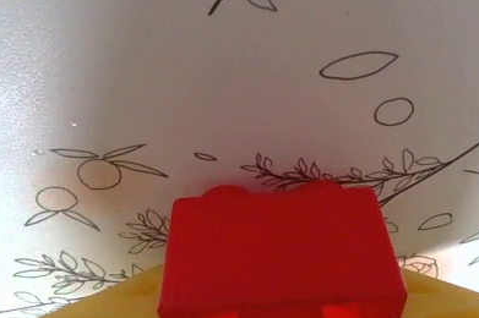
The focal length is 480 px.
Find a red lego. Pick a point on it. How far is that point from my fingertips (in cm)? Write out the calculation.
Where the fingertips would meet: pixel (280, 287), depth ≈ 9.3 cm
Red lego: pixel (283, 301), depth ≈ 6.4 cm
Ahead = object depth - fingertip depth = 6.4 - 9.3 = -2.9 cm
Right of the fingertips ≈ 0.0 cm
Down from the fingertips ≈ -0.9 cm
Distance = sqrt(ahead^2 + right^2 + down^2) = sqrt((-2.9)^2 + 0.0^2 + (-0.9)^2) = 3.0 cm
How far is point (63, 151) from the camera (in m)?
0.07
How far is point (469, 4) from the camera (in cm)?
6.7
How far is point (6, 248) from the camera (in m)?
0.08
